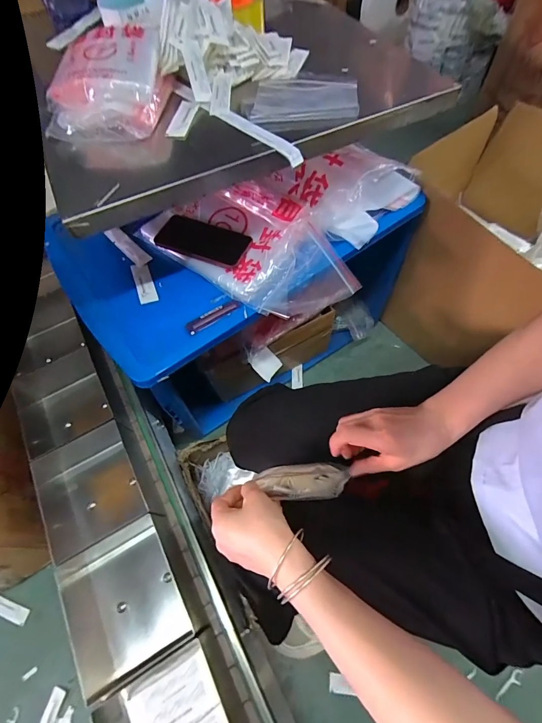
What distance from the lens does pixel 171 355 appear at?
52.2 cm

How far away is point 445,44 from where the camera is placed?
4.843 ft

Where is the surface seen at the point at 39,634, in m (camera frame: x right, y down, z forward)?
(-0.491, 0.579, 0.724)

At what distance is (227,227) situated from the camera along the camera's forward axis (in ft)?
2.01

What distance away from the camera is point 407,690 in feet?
0.77

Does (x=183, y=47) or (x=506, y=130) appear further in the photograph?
(x=506, y=130)

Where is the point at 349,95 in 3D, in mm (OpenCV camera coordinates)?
(117, -395, 507)

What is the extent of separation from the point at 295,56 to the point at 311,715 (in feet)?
3.91

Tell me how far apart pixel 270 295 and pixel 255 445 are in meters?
0.23

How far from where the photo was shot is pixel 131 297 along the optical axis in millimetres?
588

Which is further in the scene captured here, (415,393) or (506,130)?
(506,130)

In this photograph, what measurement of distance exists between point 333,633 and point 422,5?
84.78 inches

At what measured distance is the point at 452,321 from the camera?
0.78m

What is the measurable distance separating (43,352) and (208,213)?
0.43 m

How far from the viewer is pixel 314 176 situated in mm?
597

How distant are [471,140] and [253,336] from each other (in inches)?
25.19

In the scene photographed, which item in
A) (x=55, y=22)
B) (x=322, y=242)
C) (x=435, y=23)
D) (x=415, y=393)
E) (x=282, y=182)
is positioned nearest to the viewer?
(x=415, y=393)

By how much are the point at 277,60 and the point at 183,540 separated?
753mm

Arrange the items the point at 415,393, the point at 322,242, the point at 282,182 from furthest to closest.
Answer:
the point at 282,182 → the point at 322,242 → the point at 415,393

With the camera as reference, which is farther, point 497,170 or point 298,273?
point 497,170

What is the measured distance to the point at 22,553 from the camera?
66.8cm

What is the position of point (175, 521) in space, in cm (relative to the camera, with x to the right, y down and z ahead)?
(-14.8, 24.7, 52.7)

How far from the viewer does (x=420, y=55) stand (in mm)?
1516
